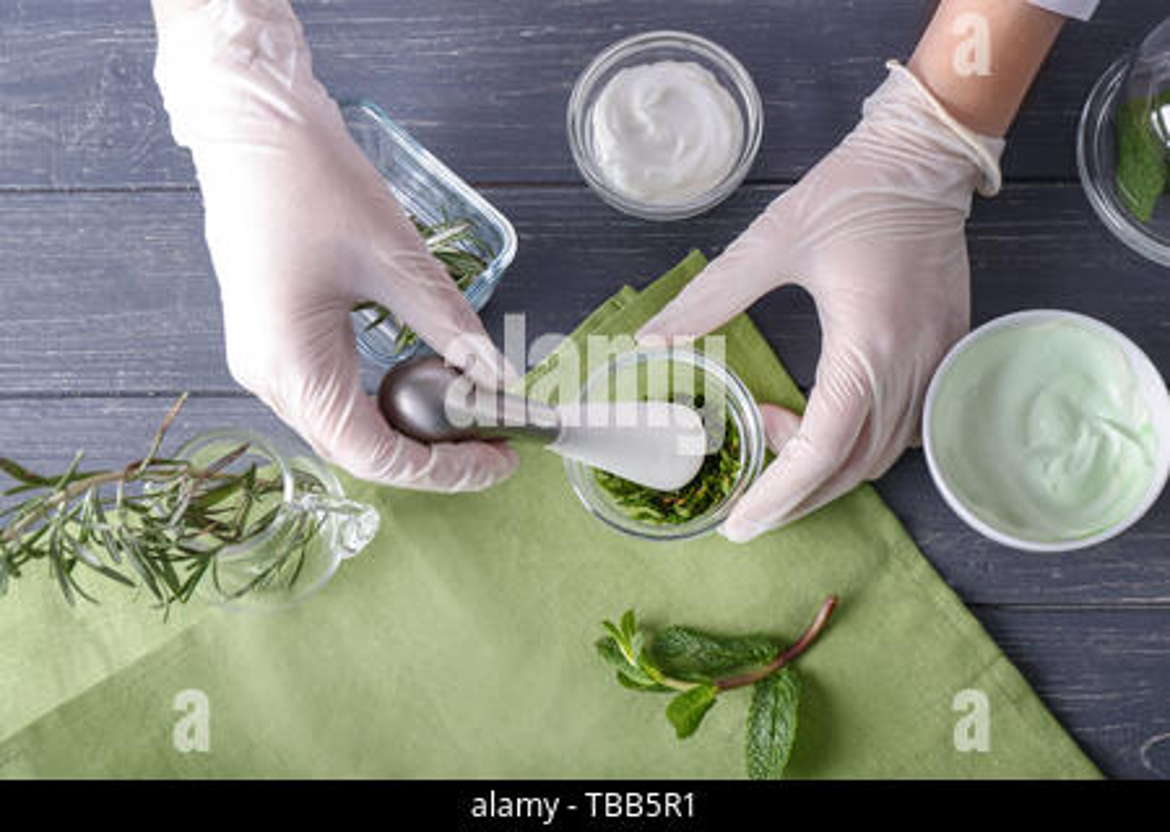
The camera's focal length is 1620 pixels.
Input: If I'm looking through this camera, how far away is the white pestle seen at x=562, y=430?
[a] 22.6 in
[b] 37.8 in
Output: a
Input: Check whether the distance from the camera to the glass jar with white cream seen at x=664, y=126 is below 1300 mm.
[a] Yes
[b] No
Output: a
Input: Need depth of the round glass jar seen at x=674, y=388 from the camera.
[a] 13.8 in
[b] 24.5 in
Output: b
